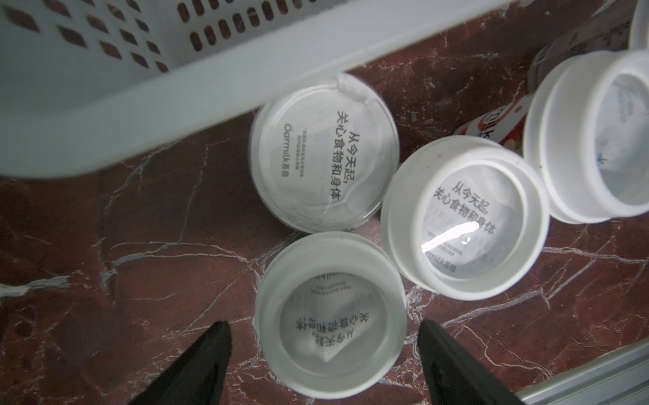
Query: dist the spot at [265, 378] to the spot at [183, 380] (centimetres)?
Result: Straight line: 15.1cm.
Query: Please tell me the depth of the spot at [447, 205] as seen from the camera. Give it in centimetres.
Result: About 10.5cm.
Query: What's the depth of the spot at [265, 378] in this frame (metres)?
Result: 0.187m.
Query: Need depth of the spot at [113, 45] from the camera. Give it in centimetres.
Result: Close to 10.3cm.
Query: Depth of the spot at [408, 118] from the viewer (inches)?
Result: It's roughly 6.5in from the lens.
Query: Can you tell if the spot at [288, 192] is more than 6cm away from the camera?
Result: yes
